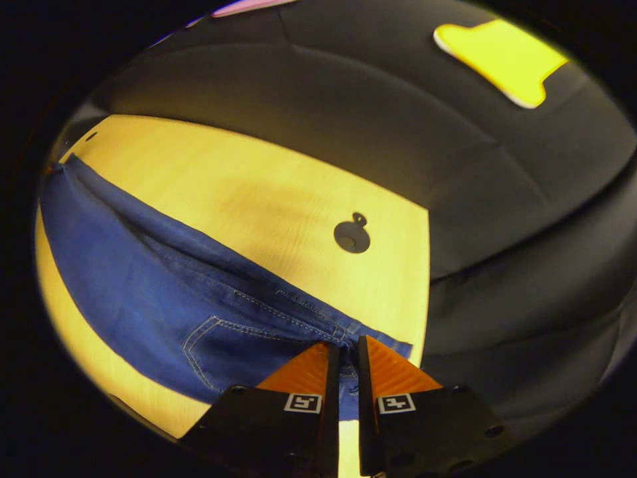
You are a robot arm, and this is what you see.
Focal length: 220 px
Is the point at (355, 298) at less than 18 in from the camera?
Yep
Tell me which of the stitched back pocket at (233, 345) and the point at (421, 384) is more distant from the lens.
The stitched back pocket at (233, 345)
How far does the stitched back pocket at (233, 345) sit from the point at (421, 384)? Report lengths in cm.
Approx. 12.3 cm
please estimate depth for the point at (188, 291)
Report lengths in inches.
Approx. 5.3 in
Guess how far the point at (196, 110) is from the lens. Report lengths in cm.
Approx. 22.8 cm
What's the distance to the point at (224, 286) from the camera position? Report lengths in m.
Approx. 0.145 m
